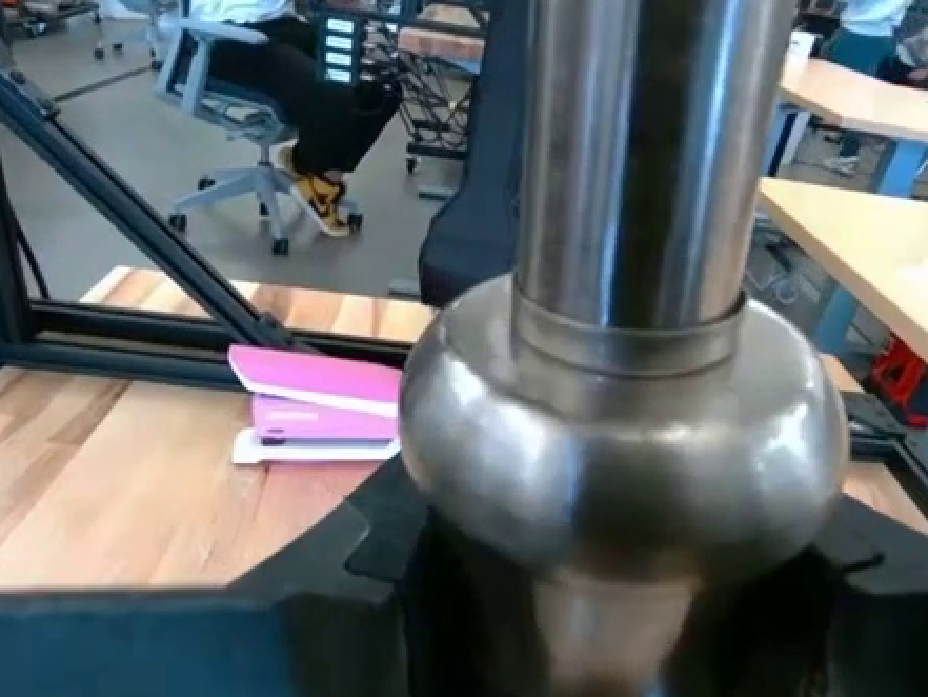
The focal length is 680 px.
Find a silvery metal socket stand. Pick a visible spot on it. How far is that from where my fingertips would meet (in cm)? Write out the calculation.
Where the fingertips would meet: at (567, 447), depth: about 10.9 cm
Silvery metal socket stand: at (626, 439), depth: about 6.1 cm
Forward = object depth - fingertip depth = 6.1 - 10.9 = -4.8 cm
Right of the fingertips: about 0.1 cm
Down from the fingertips: about -0.9 cm
Straight-line distance = sqrt(forward^2 + right^2 + down^2) = sqrt((-4.8)^2 + 0.1^2 + (-0.9)^2) = 4.9 cm
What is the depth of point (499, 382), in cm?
6.6
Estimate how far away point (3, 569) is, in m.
0.366
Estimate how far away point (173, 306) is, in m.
0.609
